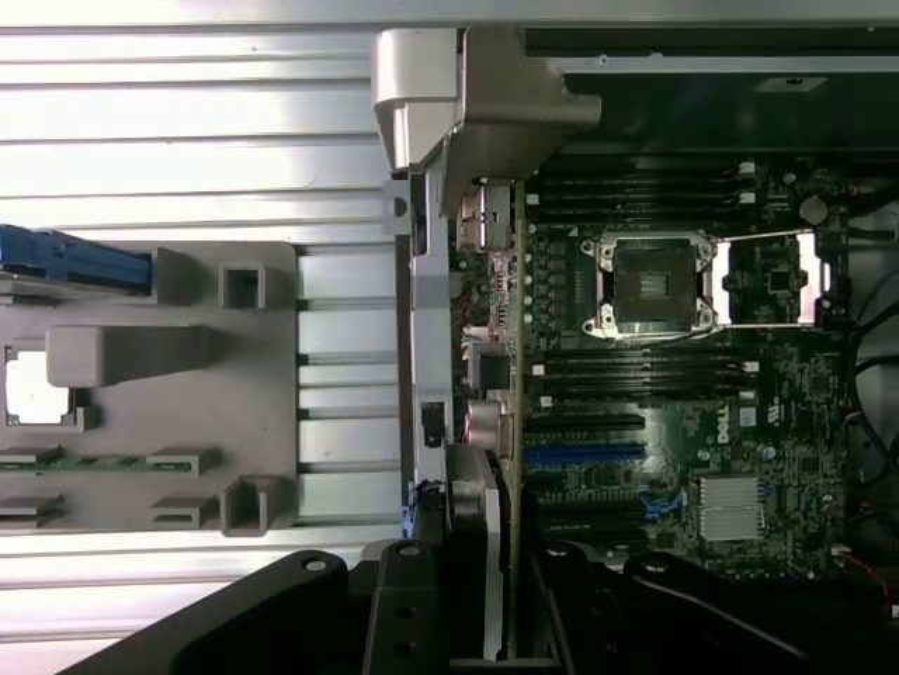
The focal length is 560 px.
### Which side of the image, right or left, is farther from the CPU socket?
left

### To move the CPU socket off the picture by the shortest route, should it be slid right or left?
right

